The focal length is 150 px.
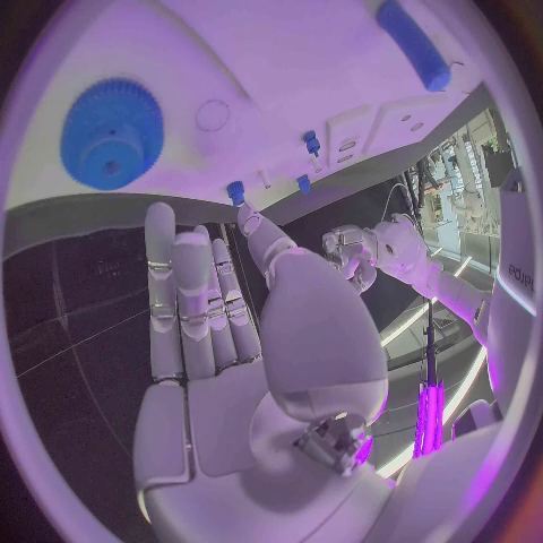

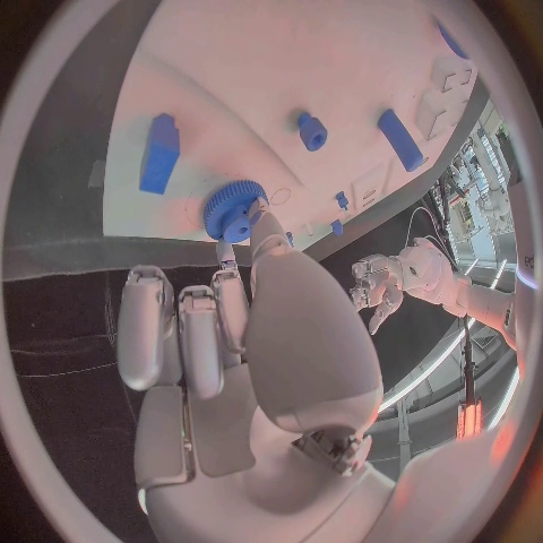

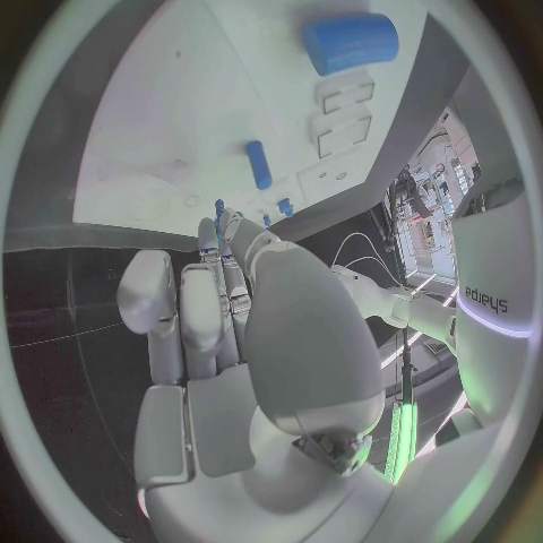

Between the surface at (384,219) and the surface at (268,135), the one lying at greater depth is the surface at (384,219).
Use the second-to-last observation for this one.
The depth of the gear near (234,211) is 0.12 meters.
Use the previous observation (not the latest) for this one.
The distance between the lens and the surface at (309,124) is 0.06 meters.
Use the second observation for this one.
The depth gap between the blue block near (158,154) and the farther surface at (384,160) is 0.10 meters.
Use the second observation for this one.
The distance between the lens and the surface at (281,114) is 0.06 meters.
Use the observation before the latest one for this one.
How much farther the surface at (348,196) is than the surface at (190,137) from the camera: 0.14 meters.
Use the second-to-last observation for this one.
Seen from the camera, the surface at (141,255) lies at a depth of 0.14 meters.
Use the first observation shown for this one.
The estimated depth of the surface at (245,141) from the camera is 0.12 meters.
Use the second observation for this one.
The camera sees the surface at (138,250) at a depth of 0.13 meters.
